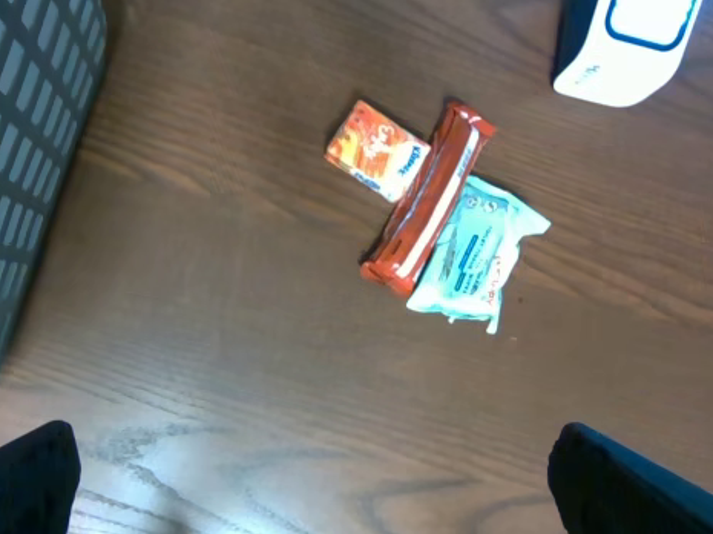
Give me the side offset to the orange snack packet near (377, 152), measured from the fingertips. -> right: 5.5 cm
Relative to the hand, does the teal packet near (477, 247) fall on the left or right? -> right
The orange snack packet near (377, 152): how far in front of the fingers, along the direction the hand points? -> 34.9 cm
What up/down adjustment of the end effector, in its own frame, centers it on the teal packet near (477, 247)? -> down: 9.4 cm
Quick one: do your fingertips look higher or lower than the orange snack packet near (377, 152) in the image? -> lower
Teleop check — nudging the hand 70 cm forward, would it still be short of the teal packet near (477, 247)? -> no
